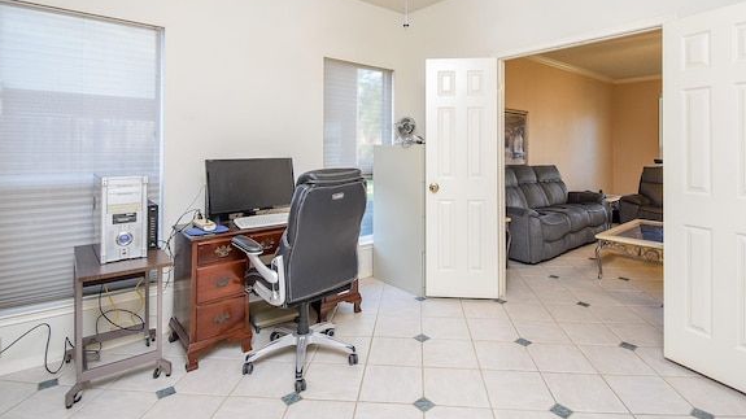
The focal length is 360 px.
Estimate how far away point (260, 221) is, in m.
2.535
